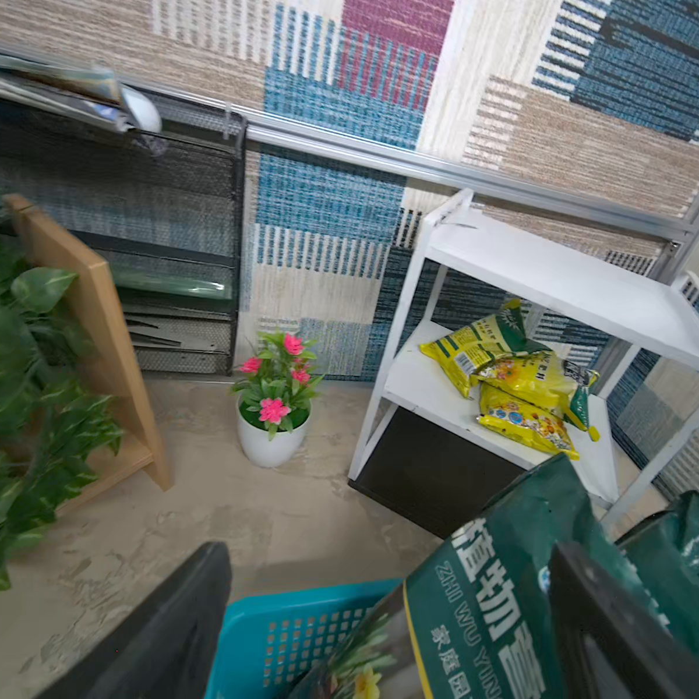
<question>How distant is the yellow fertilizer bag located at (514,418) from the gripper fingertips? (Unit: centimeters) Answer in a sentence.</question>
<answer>The distance from the fingertips to the yellow fertilizer bag located at (514,418) is 37.2cm.</answer>
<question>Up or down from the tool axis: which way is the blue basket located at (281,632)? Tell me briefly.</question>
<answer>It's down.</answer>
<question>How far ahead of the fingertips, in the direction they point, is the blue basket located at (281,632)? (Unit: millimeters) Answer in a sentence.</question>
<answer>The fingertips would draw level with the blue basket located at (281,632) after a forward move of 127mm.</answer>
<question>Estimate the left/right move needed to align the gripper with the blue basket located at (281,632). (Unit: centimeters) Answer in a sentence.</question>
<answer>Relative to the jaws, the side-to-side position of the blue basket located at (281,632) is 9.4cm left.</answer>
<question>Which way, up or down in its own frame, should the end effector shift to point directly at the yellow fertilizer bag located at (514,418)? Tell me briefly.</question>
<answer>Go down.</answer>
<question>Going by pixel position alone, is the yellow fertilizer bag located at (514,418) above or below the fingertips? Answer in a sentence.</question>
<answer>The yellow fertilizer bag located at (514,418) appears above the fingertips in the 2D image.</answer>
